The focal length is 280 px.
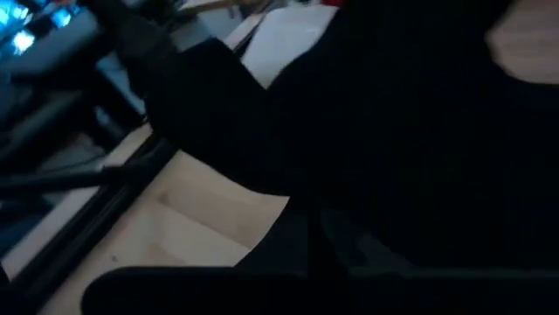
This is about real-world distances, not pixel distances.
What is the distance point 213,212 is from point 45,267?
0.254 meters

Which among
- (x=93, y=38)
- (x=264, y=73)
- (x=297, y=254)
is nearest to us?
(x=297, y=254)

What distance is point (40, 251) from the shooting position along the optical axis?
40.7 cm

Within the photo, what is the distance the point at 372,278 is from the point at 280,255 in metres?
0.021

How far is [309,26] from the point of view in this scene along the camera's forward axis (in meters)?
0.474

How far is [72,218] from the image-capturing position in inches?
16.94

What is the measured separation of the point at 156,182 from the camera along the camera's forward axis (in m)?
0.437

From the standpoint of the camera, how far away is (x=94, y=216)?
41.8 centimetres

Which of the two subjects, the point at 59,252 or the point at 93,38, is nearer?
the point at 59,252

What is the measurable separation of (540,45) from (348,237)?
1.336 feet

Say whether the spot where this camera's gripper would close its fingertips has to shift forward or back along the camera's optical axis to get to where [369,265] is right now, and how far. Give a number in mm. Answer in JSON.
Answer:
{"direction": "back", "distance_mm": 52}

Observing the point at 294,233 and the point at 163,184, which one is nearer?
the point at 294,233

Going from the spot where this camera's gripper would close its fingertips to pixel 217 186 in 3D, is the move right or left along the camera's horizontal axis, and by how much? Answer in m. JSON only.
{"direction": "left", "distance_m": 0.095}

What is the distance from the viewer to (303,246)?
6.8cm

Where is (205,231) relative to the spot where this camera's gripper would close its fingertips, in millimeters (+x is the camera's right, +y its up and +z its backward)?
(-99, -68, -229)

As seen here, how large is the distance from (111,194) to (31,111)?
503 millimetres

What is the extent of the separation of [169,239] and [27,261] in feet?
0.779

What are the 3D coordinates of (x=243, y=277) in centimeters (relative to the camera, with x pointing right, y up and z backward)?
(-0.4, -1.5, -3.5)

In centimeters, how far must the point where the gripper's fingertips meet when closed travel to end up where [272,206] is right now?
21.8

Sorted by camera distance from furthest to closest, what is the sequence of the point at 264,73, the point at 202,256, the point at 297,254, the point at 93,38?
the point at 93,38 > the point at 264,73 > the point at 202,256 > the point at 297,254

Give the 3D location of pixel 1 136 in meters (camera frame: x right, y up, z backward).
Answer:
(-0.660, 0.054, -0.666)

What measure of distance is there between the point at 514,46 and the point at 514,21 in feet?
0.183

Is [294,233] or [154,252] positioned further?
[154,252]

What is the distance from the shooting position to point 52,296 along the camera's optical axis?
1.199 ft

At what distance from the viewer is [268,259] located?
0.061 m

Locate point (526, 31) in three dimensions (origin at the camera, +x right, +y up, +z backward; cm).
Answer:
(30.4, 15.7, -34.6)

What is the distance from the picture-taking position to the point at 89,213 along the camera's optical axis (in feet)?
1.396
